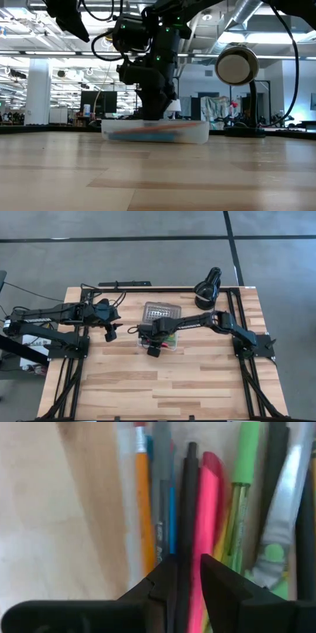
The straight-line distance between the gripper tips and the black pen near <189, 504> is 32 mm.
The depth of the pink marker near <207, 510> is 106 mm.
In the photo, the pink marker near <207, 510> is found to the right of the gripper.
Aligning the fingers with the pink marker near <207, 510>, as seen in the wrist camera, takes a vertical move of 28 mm up.
